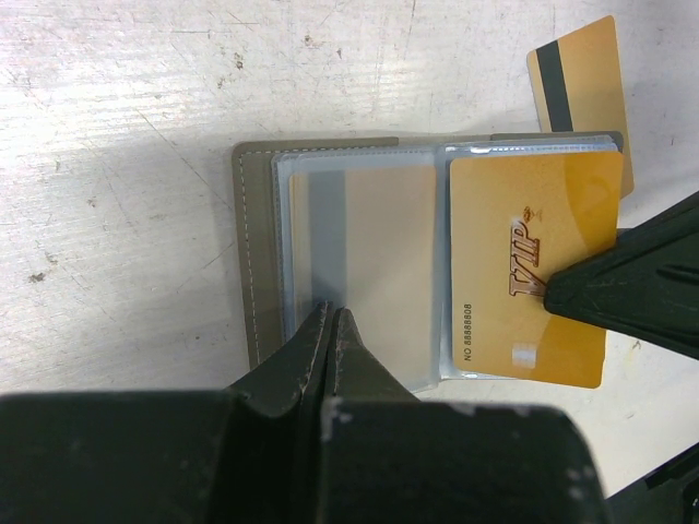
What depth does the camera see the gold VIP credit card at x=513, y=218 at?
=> 5.8 inches or so.
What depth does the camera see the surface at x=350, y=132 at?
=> 5.9 inches or so.
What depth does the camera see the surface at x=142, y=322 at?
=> 5.3 inches or so.
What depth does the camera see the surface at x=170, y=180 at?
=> 5.1 inches or so.
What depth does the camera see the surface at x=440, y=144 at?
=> 6.1 inches or so.
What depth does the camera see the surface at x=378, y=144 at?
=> 6.1 inches or so.
